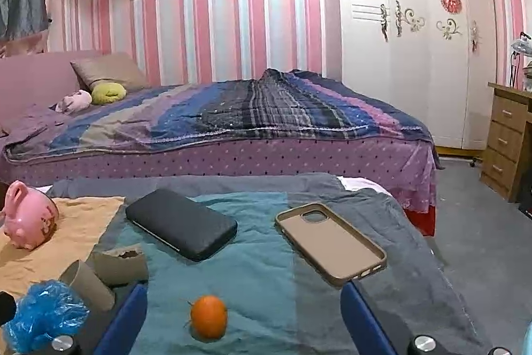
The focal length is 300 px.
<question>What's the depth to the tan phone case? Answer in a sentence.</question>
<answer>Judging by eye, the tan phone case is 0.327 m from the camera.</answer>
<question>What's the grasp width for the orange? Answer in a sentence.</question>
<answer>The orange measures 0.032 m across.</answer>
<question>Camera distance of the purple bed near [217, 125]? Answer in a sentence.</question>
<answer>The z-distance from the camera to the purple bed is 0.944 m.</answer>
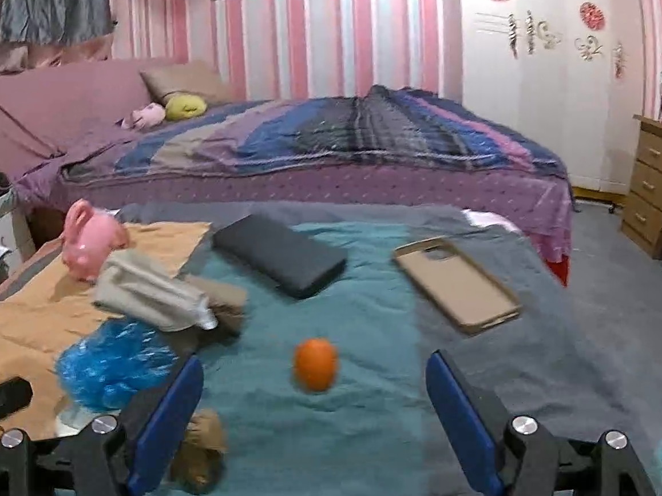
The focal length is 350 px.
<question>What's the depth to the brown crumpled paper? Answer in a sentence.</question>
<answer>Judging by eye, the brown crumpled paper is 0.167 m from the camera.</answer>
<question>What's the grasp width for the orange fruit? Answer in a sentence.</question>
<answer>The orange fruit measures 0.032 m across.</answer>
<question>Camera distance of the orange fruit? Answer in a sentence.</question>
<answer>The z-distance from the camera to the orange fruit is 0.233 m.</answer>
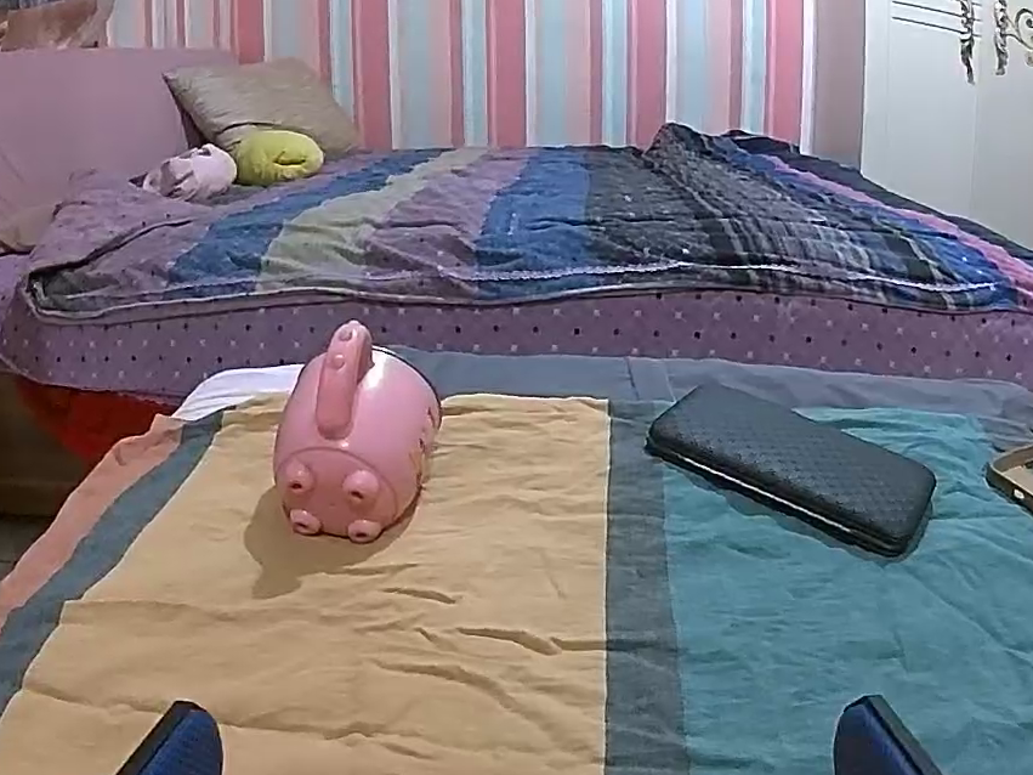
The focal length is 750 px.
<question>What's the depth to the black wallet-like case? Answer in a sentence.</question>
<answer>Judging by eye, the black wallet-like case is 0.367 m from the camera.</answer>
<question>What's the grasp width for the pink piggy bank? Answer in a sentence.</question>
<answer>The pink piggy bank measures 0.070 m across.</answer>
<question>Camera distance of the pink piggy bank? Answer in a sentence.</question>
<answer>The z-distance from the camera to the pink piggy bank is 0.319 m.</answer>
